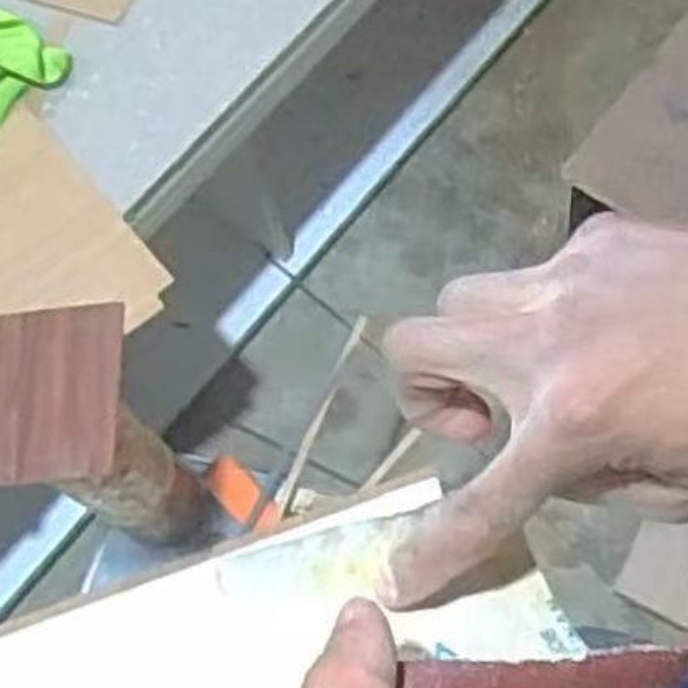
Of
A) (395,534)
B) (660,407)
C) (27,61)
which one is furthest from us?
(27,61)

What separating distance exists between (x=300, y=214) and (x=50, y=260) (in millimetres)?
507

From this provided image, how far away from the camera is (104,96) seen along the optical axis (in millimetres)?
1221

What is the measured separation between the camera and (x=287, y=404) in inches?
59.79

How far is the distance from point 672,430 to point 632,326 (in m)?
0.03

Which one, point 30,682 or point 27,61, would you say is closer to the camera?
point 30,682

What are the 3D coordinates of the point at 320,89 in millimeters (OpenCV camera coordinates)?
(-35, -371, 1606)

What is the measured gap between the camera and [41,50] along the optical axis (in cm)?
124.7

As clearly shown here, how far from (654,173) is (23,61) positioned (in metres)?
0.75

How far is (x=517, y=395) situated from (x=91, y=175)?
936mm

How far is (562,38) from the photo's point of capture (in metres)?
1.66

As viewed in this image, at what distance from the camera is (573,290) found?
319mm

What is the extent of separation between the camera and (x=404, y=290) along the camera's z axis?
4.944ft

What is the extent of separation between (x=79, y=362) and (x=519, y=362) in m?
0.59

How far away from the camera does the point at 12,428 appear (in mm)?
837

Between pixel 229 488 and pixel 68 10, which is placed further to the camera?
pixel 68 10

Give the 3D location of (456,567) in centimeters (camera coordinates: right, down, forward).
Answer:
(3.4, 6.5, 33.8)

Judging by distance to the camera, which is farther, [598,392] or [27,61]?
[27,61]

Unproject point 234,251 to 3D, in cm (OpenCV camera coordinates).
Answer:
(-15.2, -13.1, 156.5)

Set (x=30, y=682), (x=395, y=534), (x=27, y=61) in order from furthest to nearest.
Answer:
(x=27, y=61), (x=30, y=682), (x=395, y=534)

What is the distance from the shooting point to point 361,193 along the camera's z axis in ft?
5.25

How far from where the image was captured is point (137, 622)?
1.06 metres

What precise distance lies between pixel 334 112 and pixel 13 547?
2.420ft
